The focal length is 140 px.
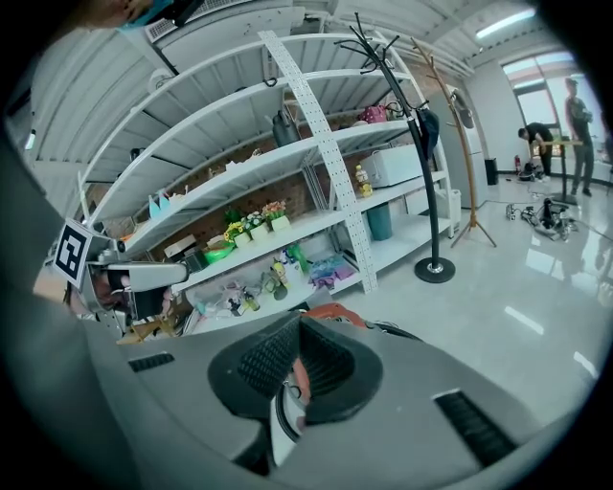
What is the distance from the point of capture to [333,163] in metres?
0.698

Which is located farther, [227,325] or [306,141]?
[227,325]

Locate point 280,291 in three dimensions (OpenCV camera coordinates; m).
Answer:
(-0.179, 0.345, 1.030)

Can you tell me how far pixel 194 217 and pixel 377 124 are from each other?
1625 millimetres

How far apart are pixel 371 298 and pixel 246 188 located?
4.219ft

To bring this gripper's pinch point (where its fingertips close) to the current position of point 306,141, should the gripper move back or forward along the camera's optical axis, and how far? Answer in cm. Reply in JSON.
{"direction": "forward", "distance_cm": 54.1}

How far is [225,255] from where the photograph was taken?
0.869m

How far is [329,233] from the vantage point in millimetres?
1386

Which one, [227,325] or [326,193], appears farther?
[326,193]

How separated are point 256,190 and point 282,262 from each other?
762mm

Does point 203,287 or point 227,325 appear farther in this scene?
point 203,287

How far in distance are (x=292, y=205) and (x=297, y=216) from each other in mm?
165

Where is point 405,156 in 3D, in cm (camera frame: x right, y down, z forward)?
(71.8, -62.7, 81.2)

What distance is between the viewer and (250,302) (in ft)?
3.035

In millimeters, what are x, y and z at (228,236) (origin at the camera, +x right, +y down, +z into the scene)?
(-528, -54, 940)

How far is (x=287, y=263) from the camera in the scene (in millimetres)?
960

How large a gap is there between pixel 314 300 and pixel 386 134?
1.331 metres

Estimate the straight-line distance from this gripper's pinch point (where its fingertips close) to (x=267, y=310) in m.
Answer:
0.926

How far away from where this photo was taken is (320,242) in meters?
1.459

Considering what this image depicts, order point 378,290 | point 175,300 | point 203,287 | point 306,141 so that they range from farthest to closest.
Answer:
point 203,287 → point 175,300 → point 378,290 → point 306,141

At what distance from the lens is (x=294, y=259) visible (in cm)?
110.4

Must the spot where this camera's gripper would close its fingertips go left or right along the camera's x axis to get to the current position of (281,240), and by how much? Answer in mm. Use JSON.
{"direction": "left", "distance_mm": 118}

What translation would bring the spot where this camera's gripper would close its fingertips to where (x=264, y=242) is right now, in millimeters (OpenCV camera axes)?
(-220, -65, 708)

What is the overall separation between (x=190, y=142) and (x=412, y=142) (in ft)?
7.472

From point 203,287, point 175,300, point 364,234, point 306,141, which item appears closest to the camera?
point 306,141

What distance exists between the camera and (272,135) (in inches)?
44.55

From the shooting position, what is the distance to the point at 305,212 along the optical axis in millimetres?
1398
